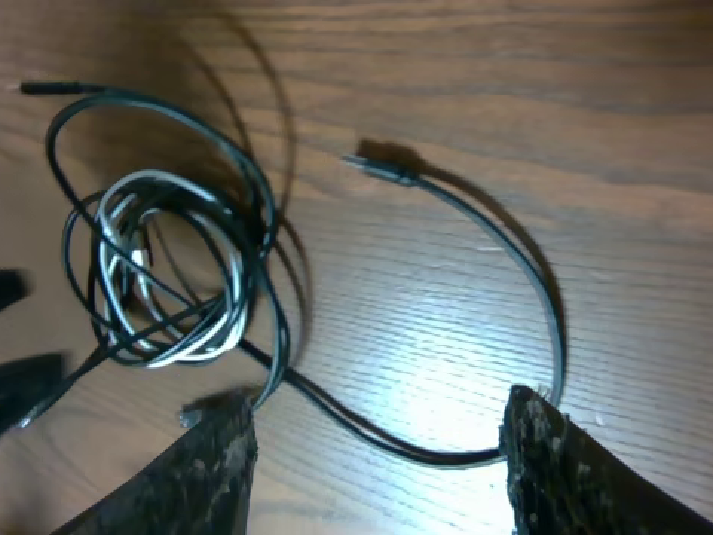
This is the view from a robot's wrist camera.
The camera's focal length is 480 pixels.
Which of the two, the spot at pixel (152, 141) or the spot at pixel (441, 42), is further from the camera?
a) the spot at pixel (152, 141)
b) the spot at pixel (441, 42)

a

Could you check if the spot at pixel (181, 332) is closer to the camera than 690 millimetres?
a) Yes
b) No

a

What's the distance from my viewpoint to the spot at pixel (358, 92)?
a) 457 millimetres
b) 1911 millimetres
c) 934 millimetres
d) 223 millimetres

d

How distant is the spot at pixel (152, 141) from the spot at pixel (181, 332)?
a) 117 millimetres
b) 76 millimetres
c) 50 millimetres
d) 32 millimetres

a

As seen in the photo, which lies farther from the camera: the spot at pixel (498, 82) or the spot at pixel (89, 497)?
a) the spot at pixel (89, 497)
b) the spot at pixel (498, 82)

a

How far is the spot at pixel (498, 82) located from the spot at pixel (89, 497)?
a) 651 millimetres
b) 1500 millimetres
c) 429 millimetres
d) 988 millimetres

c

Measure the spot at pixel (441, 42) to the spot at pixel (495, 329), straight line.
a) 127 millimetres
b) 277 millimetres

a

